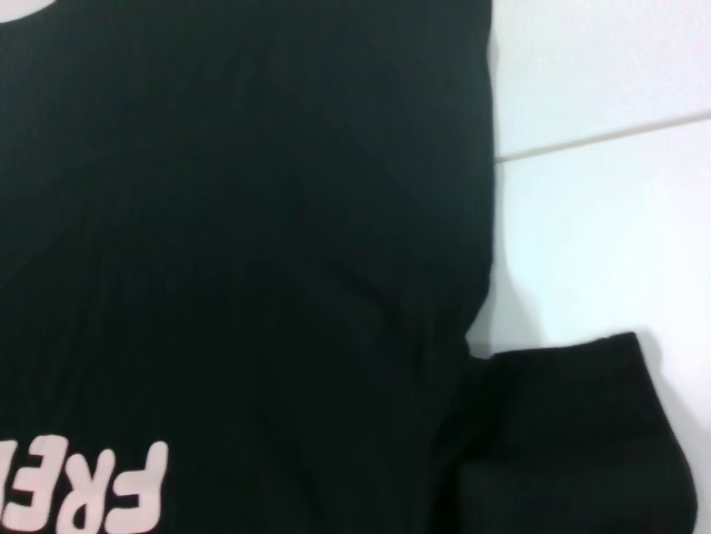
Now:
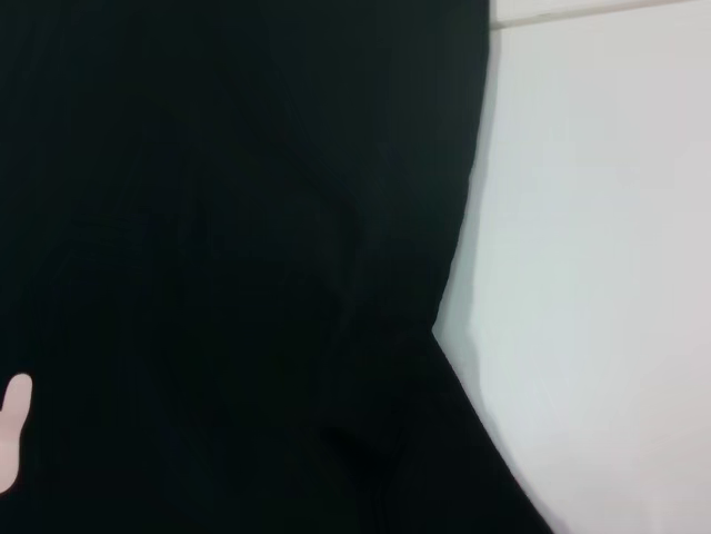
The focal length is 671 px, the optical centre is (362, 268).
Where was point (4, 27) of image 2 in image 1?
[133, 174]
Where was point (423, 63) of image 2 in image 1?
[444, 189]
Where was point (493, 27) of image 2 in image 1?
[498, 161]
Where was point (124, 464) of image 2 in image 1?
[233, 505]
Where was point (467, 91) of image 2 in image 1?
[477, 209]
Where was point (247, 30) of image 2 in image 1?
[313, 169]
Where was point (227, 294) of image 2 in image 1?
[303, 373]
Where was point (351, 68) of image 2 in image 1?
[391, 195]
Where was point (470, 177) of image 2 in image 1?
[482, 275]
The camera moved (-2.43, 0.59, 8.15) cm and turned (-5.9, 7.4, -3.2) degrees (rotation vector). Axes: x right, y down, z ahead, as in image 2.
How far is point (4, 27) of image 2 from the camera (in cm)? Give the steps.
Match in image 1: (133, 174)
Lens distortion: small
Without the rotation = (133, 174) rotated by (5.9, -7.4, 3.2) degrees = (33, 79)
Parallax in y = 79 - 27 = 52 px
Pixels from centre = 79 - 268 = -189 px
Depth = (focal length · move down - pixels from centre · move ahead) / parallax = (671 · 0.59 - (-189) · 8.15) / 52 = (395.89 - (-1540.35)) / 52 = 1936.24 / 52 = 37.2 cm
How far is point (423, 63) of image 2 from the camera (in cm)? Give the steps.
Match in image 1: (444, 189)
Lens distortion: small
Without the rotation = (444, 189) rotated by (5.9, -7.4, 3.2) degrees = (364, 121)
Parallax in x = 364 - 423 = -59 px
Pixels from centre = 364 - 362 = 2 px
Depth = (focal length · move right - pixels from centre · move ahead) / parallax = (671 · (-2.43) - 2 · 8.15) / (-59) = (-1630.53 - 16.3) / (-59) = -1646.83 / (-59) = 27.9 cm
